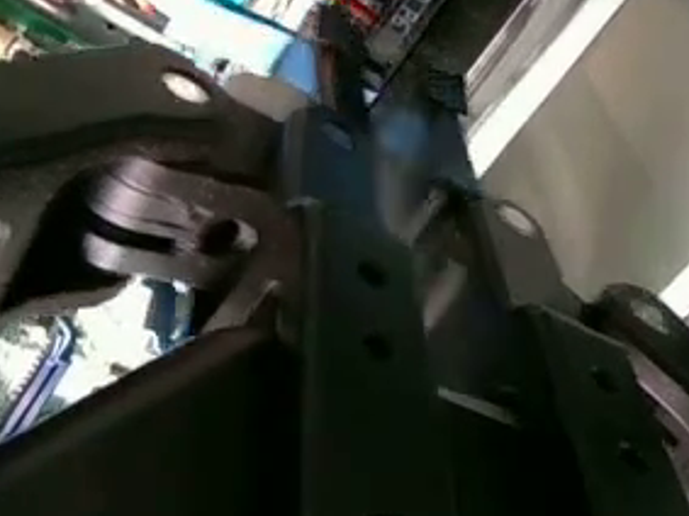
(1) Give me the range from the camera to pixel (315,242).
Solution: Looks like 9.5 centimeters.
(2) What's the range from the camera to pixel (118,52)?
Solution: The depth is 10.7 centimeters.
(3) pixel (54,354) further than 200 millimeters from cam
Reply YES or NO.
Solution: YES
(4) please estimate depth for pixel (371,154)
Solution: Approximately 12.1 centimeters.
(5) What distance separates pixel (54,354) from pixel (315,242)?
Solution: 29.1 centimeters
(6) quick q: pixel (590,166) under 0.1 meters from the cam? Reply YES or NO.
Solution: NO
